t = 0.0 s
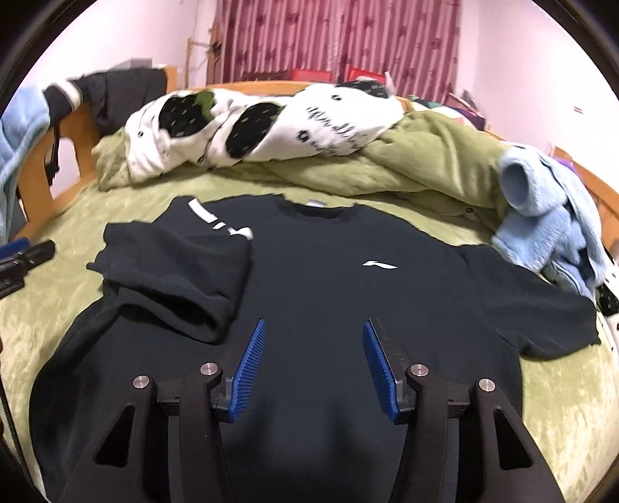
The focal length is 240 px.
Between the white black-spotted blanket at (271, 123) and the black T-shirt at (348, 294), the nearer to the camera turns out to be the black T-shirt.
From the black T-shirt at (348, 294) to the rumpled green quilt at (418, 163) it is 33.6 cm.
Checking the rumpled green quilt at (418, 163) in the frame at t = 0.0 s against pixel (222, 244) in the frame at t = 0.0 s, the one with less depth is pixel (222, 244) in the frame at t = 0.0 s.
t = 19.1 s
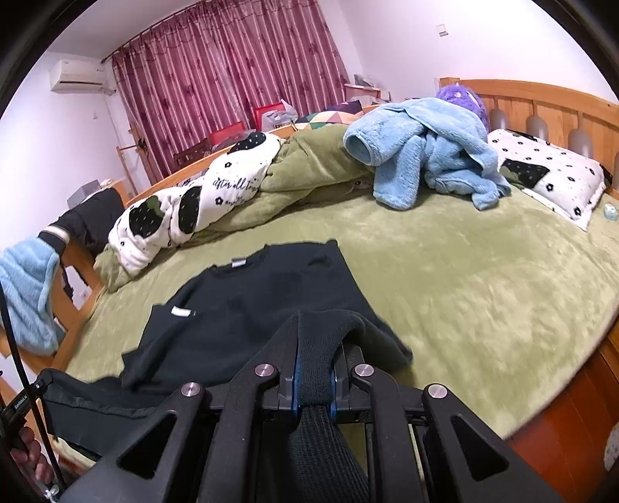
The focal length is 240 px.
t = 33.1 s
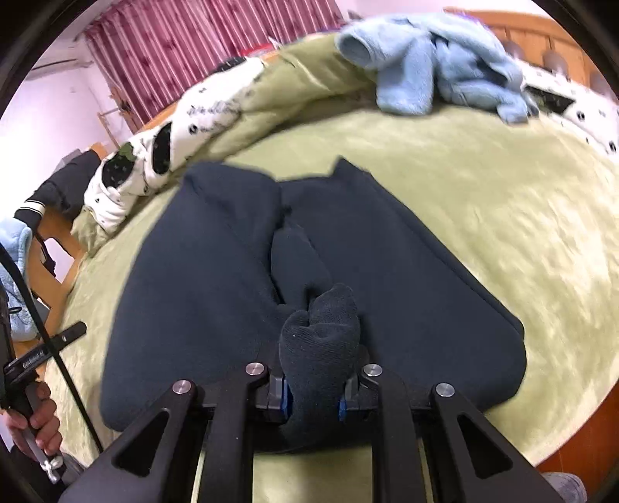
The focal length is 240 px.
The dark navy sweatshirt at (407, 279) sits 17.3 cm from the camera.
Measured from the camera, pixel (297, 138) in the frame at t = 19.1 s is 71.3 cm away.
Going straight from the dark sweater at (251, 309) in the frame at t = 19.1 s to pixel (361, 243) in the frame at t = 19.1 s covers 27.3 cm.
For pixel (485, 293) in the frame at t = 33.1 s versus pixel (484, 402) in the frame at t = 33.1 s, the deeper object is pixel (485, 293) in the frame at t = 33.1 s.
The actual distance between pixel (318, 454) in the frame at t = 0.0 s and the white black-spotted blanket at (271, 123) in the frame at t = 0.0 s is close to 55.6 cm.
